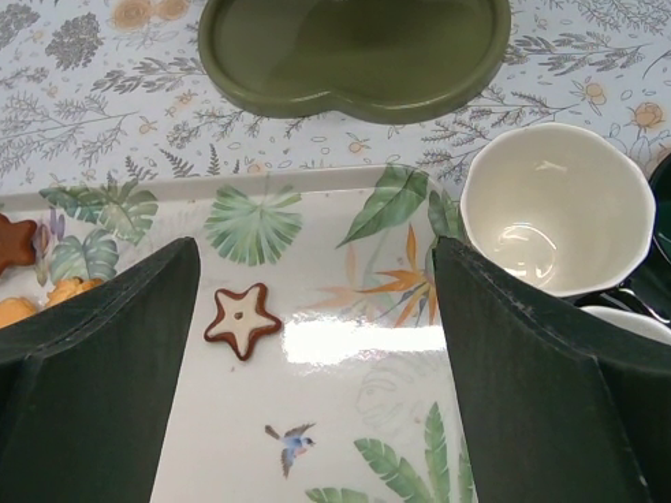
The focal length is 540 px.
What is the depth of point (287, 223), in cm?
38.0
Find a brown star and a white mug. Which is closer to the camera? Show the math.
Brown star: pixel (6, 246), depth ≈ 39.8 cm
White mug: pixel (558, 205), depth ≈ 27.2 cm
Depths: 27.2 < 39.8
Answer: white mug
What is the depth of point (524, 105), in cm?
38.4
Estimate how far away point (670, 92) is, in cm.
36.6
